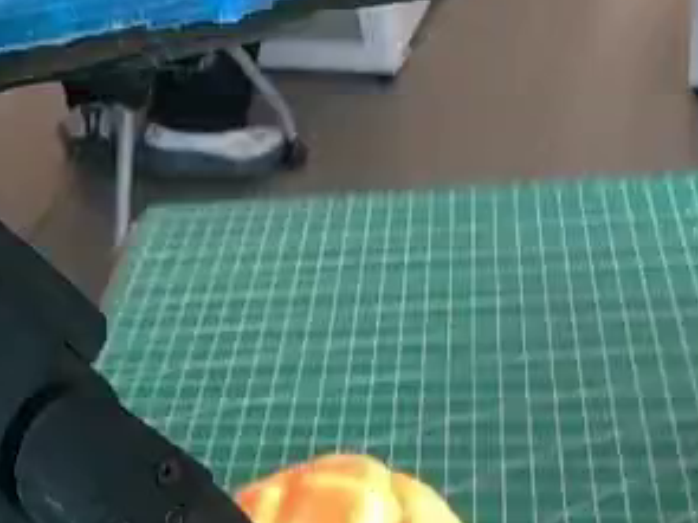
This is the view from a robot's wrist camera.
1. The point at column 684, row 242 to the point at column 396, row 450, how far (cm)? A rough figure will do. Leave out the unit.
16
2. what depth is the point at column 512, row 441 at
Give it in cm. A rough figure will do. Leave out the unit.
33
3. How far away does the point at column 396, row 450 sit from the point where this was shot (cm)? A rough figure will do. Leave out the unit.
34
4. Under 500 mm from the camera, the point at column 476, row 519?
yes
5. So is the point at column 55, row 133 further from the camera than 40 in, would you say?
yes
